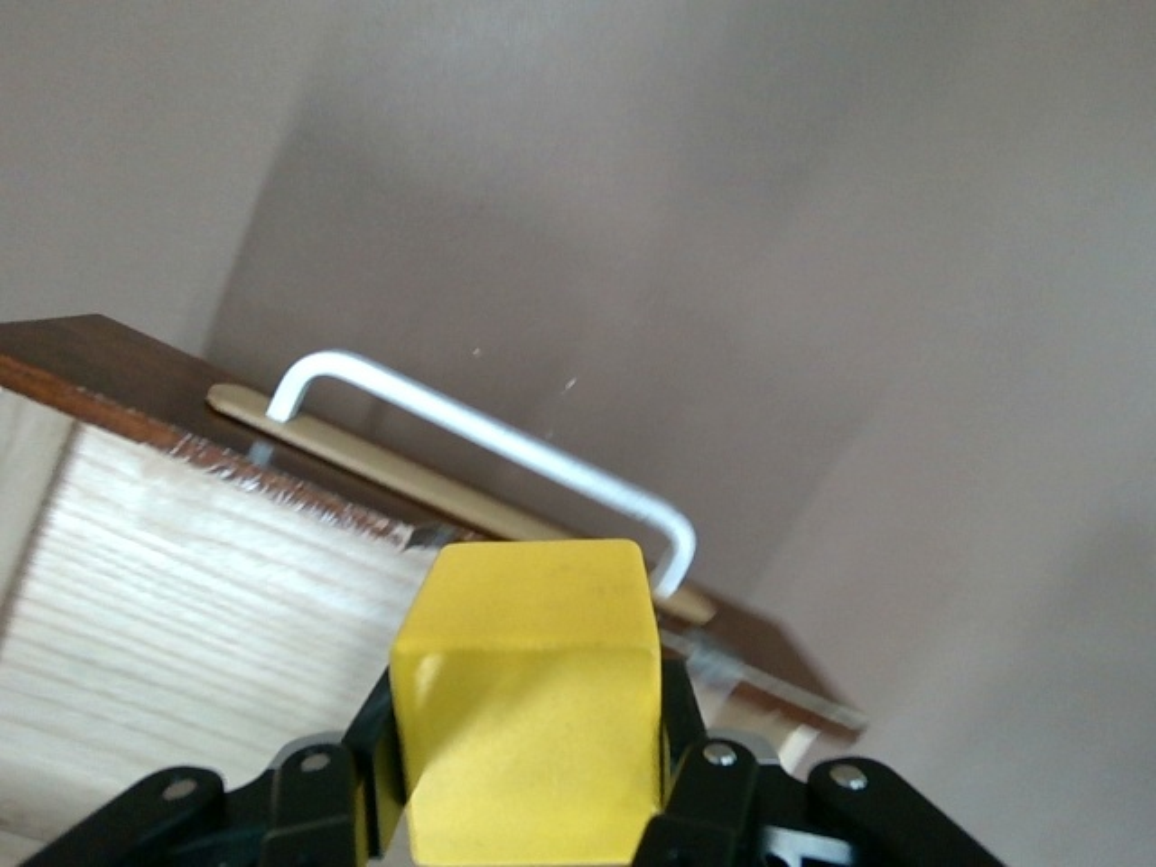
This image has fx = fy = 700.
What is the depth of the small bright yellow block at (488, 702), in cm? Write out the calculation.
Real span: about 4.9 cm
Edge pixels: (394, 702), (660, 702)
Span in pixels = 660 - 394 = 266 px
Distance = focal length * real span / span in pixels = 700 * 4.9 / 266 = 12.9 cm
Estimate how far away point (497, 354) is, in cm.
38.7
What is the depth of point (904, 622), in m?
0.469
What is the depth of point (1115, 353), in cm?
41.8
